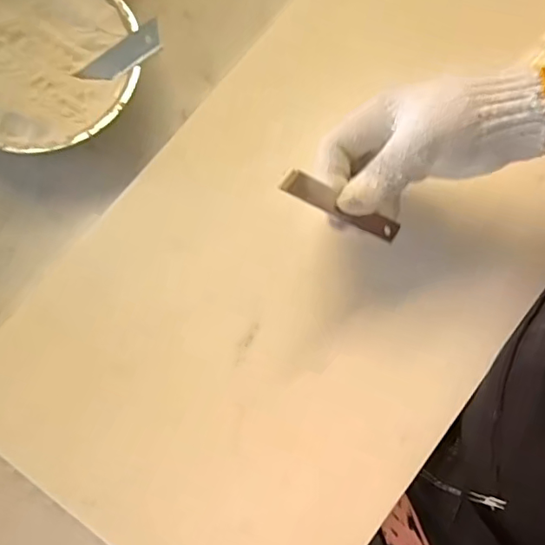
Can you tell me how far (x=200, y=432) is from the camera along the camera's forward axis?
380 millimetres

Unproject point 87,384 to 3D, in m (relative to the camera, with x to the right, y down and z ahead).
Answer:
(-0.131, 0.080, 0.375)

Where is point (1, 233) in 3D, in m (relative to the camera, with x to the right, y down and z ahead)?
(-0.207, -0.029, 0.416)

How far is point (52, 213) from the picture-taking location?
41.8 cm

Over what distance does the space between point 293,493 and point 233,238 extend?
19.2 cm

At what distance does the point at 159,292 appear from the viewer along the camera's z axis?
391mm

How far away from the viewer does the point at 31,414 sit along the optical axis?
1.207 feet

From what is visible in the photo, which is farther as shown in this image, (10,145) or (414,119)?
(10,145)

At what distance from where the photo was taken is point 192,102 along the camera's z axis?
444 millimetres

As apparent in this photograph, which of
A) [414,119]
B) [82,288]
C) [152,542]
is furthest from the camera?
[82,288]

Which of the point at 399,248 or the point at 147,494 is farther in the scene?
the point at 399,248

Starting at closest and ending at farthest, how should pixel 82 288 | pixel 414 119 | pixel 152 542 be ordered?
pixel 414 119
pixel 152 542
pixel 82 288

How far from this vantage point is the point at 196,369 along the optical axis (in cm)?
38.8

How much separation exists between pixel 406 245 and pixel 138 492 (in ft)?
0.862

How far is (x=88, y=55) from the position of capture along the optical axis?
421mm

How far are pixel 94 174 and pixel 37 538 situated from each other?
27.2 centimetres

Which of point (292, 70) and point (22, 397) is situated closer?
point (22, 397)

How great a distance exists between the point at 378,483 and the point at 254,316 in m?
0.152

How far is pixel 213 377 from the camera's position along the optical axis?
389 millimetres

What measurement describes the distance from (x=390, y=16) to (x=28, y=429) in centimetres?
42.4

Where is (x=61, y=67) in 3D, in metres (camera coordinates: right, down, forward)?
(-0.159, -0.154, 0.417)

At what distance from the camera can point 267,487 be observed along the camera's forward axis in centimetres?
37.2

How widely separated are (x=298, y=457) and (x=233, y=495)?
5.4 centimetres
